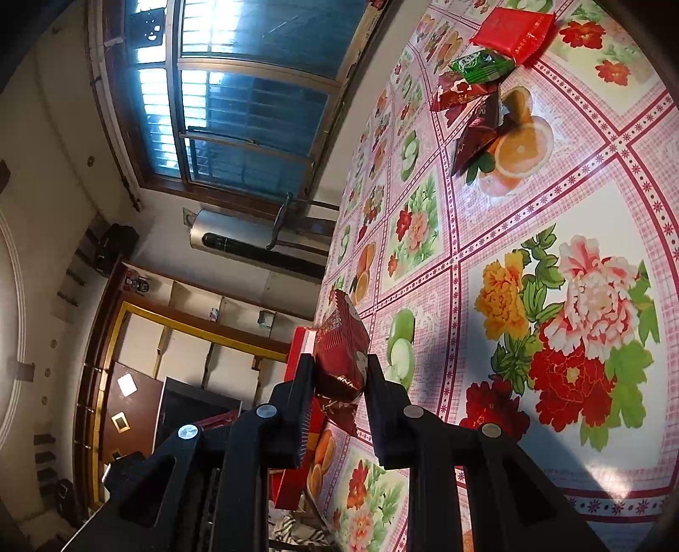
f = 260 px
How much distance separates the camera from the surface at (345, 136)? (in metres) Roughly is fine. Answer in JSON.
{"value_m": 1.38}
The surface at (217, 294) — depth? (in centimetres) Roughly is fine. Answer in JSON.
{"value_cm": 207}
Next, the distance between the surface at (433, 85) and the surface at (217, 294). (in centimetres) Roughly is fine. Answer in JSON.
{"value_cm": 217}
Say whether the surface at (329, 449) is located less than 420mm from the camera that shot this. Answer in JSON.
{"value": true}
